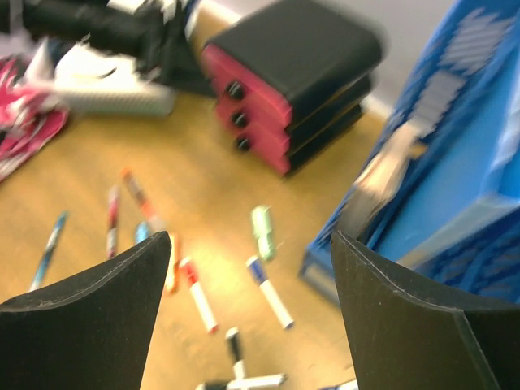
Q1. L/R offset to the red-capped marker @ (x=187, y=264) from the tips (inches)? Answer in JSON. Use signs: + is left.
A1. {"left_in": 4.1}

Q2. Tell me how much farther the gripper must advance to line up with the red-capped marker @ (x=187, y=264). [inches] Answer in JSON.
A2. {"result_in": 5.8}

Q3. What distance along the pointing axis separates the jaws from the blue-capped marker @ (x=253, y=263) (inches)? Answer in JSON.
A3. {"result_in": 5.8}

